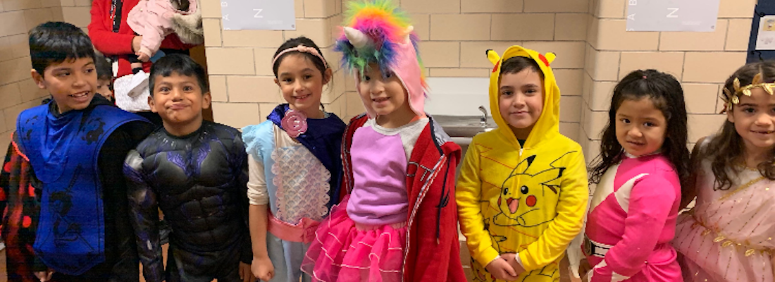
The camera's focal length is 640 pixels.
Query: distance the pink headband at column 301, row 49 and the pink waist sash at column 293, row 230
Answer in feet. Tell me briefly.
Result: ~1.6 ft
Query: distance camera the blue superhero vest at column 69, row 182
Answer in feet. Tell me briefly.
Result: That's 5.6 ft.
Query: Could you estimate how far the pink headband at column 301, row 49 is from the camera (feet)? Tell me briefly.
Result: The camera is 5.4 ft from the pink headband at column 301, row 49.
